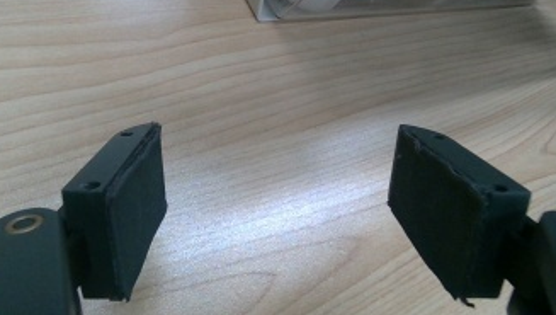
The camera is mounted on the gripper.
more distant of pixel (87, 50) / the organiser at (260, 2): organiser at (260, 2)
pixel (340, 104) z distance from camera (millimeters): 188
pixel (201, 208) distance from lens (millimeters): 136
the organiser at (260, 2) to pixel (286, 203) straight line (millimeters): 112
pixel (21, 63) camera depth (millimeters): 145
